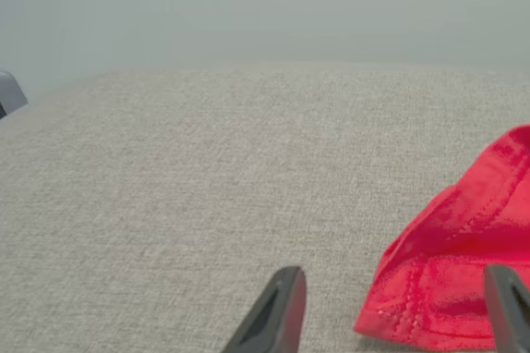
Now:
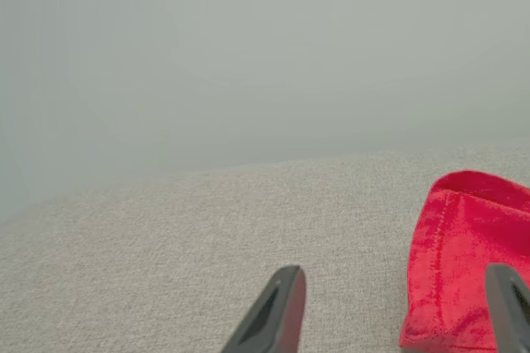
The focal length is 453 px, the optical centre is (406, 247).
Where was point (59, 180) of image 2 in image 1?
[114, 61]
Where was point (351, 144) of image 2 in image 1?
[434, 59]
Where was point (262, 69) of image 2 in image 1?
out of view
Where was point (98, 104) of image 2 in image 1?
out of view
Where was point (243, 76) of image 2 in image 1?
out of view
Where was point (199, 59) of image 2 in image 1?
out of view
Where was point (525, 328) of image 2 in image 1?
on the gripper
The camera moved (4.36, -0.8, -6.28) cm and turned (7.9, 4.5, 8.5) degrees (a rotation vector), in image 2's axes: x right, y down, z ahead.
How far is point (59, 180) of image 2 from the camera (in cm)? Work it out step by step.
Match in image 1: (114, 61)
Lens distortion: too large to triangulate
Depth ≈ 70.0 cm
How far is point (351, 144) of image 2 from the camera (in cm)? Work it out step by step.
Match in image 1: (434, 59)
Lens distortion: small
Corrected for the turn = (434, 59) rotated by (-7.9, -4.5, -8.5) degrees = (376, 129)
Disparity in x = 376 − 351 = 25 px
Pixels from centre = 376 − 406 = -30 px
Depth = (focal length × move right − pixels from centre × move ahead) ÷ disparity = (453 × 4.36 − (-30) × (-6.28)) ÷ 25 = (1975.08 − 188.4) ÷ 25 = 1786.68 ÷ 25 = 71.5 cm
